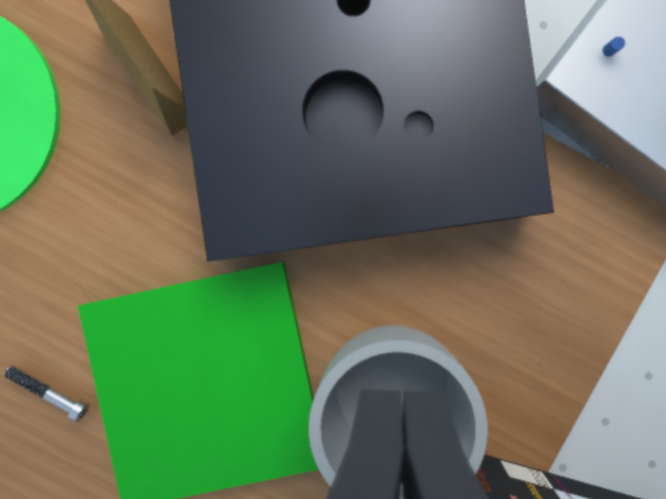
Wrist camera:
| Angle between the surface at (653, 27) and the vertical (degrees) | 90 |
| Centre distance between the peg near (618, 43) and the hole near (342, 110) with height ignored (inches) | 4 |
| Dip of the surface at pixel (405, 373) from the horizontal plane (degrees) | 0 |
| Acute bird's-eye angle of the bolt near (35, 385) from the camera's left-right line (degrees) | 29 |
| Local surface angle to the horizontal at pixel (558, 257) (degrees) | 0 |
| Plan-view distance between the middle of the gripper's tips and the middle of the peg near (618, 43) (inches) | 6 |
